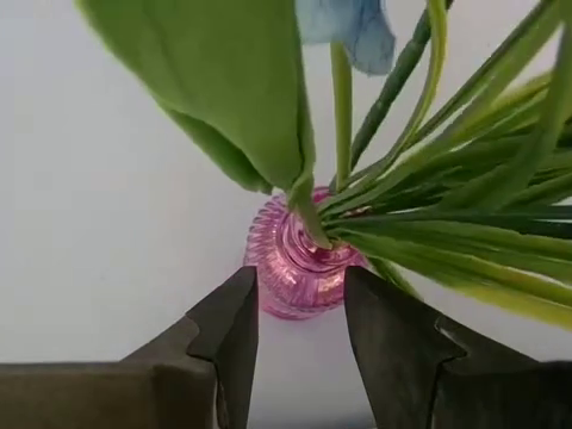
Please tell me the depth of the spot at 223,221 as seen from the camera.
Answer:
25.6cm
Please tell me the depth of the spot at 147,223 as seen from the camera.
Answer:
24.9cm
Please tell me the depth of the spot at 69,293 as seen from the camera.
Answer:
22.9cm
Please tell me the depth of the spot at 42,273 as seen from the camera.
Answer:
23.1cm
